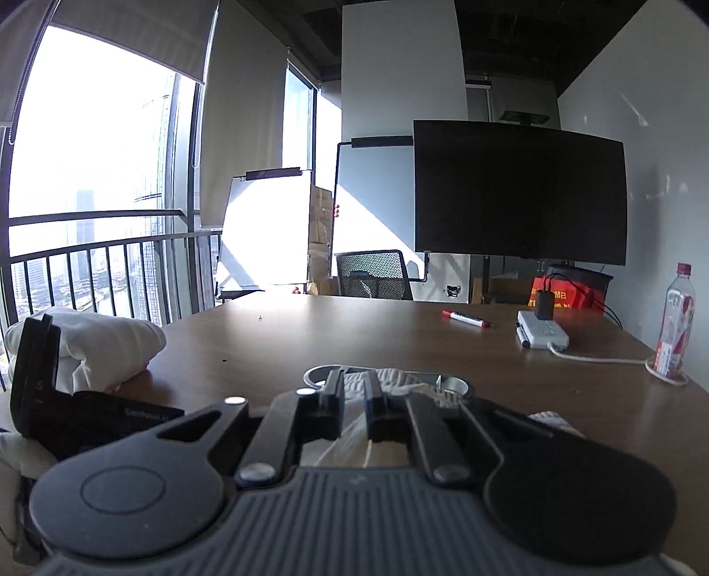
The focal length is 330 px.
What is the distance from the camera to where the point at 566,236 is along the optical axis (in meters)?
1.587

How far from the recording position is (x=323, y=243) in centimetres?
219.8

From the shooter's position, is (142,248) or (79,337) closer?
(79,337)

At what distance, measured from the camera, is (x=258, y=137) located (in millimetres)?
2643

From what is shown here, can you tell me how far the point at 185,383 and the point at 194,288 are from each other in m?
1.694

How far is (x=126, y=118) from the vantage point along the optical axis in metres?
1.390

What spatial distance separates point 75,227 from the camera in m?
1.220

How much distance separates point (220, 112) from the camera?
6.742ft

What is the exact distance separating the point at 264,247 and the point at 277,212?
0.261 metres

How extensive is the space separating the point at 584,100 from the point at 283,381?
12.366 feet

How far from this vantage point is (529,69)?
2.954m

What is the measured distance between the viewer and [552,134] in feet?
4.791

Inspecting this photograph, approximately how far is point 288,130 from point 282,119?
0.319m

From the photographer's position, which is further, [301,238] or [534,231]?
[301,238]

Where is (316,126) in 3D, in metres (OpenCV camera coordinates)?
(-0.497, -2.297, 3.899)

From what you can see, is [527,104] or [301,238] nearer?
[301,238]

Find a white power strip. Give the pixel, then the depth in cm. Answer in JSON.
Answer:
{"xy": [543, 334], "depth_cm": 61.3}

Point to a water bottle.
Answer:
[675,323]

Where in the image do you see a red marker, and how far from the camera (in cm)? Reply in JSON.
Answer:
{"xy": [465, 319], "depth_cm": 81.4}

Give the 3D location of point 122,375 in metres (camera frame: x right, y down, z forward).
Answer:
(-0.330, 0.108, 0.372)
